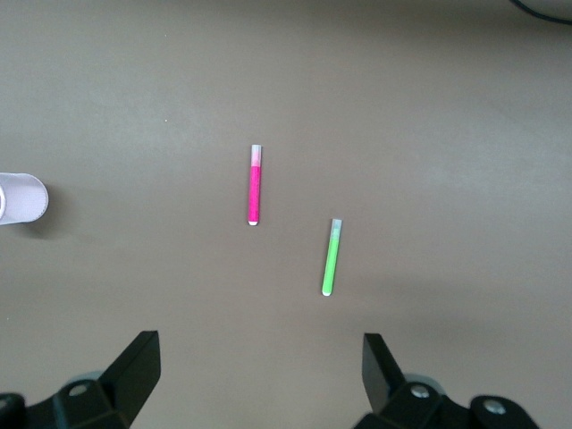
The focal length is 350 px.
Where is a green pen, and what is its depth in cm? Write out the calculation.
Position in the image: (336, 222)
Edges: (326, 296), (337, 219)
Size in the image = √((337 - 326)² + (296 - 219)²) = 78 px
Physical size ≈ 13.4 cm
Depth = focal length × physical size / size in the image = 350 × 13.4 / 78 = 60.1 cm
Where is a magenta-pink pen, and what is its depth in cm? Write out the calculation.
Position in the image: (256, 149)
Edges: (253, 225), (257, 145)
Size in the image = √((257 - 253)² + (225 - 145)²) = 80 px
Physical size ≈ 13.3 cm
Depth = focal length × physical size / size in the image = 350 × 13.3 / 80 = 58.2 cm
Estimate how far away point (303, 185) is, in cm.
58.4
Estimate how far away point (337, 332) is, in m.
0.605
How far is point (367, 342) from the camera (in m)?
0.146
